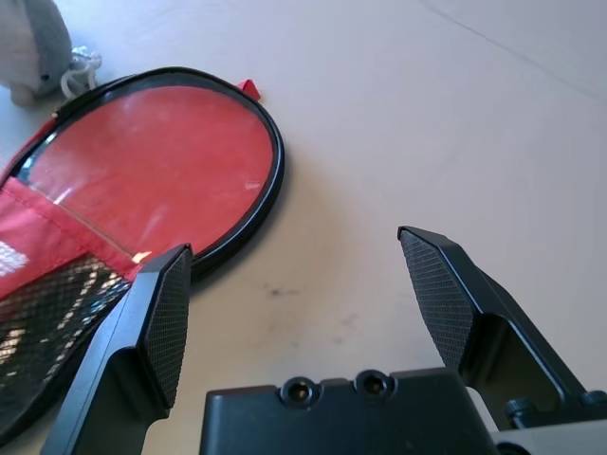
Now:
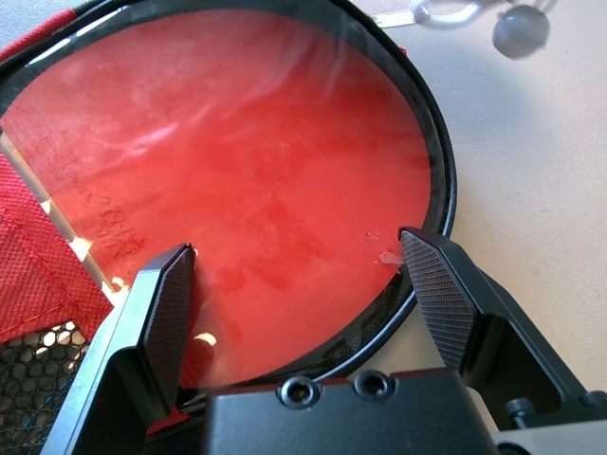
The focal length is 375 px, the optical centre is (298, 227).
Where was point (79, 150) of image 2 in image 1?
[89, 176]
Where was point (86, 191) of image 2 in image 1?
[99, 195]
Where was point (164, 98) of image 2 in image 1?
[129, 139]
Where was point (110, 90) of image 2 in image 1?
[97, 143]
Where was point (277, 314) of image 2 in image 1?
[216, 227]
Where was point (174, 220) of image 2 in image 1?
[150, 197]
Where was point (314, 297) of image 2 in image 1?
[234, 214]
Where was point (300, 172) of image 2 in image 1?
[212, 157]
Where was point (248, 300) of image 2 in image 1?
[199, 224]
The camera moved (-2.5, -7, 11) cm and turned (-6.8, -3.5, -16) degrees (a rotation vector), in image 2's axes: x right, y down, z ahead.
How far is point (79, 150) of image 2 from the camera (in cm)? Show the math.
In image 1: (89, 176)
Lens distortion: small
With the camera's turn undone = (89, 176) rotated by (6.8, 3.5, 16) degrees = (140, 79)
Disparity in y = 79 - 150 = -71 px
Pixels from centre = 79 - 227 = -148 px
Depth = (focal length * move down - pixels from centre * move ahead) / disparity = (375 * (-7) - (-148) * 11) / (-71) = (-2625 - (-1628)) / (-71) = -997 / (-71) = 14.0 cm
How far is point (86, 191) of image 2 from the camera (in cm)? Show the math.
In image 1: (99, 195)
Lens distortion: small
With the camera's turn undone = (99, 195) rotated by (6.8, 3.5, 16) degrees = (145, 101)
Disparity in y = 101 - 191 = -90 px
Pixels from centre = 101 - 227 = -126 px
Depth = (focal length * move down - pixels from centre * move ahead) / disparity = (375 * (-7) - (-126) * 11) / (-90) = (-2625 - (-1386)) / (-90) = -1239 / (-90) = 13.8 cm
